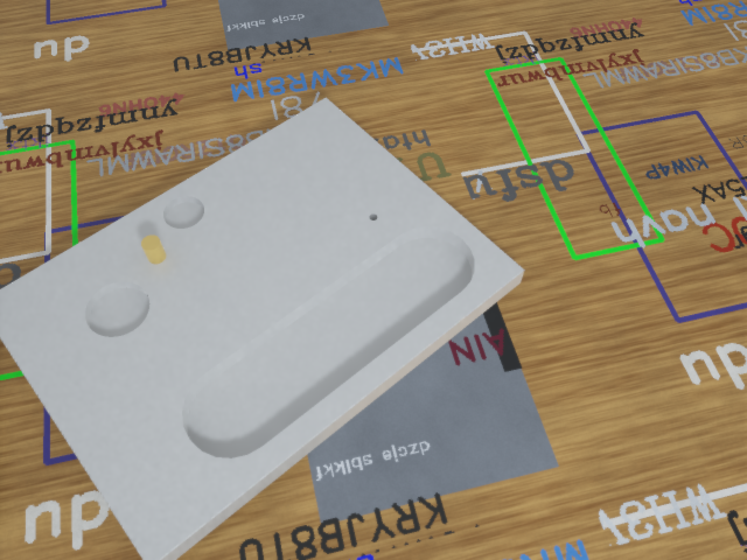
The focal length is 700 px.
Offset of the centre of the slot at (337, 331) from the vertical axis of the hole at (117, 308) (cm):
10
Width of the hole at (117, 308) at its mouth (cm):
3
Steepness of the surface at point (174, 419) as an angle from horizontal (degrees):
0
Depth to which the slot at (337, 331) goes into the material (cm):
1
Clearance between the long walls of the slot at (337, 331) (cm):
4
